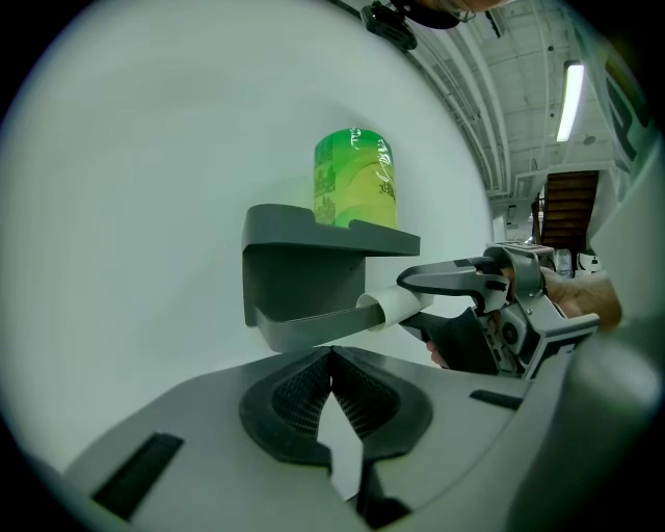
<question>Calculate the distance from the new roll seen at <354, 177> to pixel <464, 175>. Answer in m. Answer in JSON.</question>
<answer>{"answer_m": 0.920}</answer>
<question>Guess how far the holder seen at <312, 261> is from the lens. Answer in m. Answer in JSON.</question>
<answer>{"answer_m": 0.189}</answer>
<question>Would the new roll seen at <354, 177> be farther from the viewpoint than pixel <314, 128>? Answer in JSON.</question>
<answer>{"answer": false}</answer>
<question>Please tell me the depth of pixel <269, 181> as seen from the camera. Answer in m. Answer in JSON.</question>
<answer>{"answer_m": 0.157}</answer>
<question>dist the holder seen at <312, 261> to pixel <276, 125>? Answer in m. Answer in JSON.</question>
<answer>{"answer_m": 0.183}</answer>
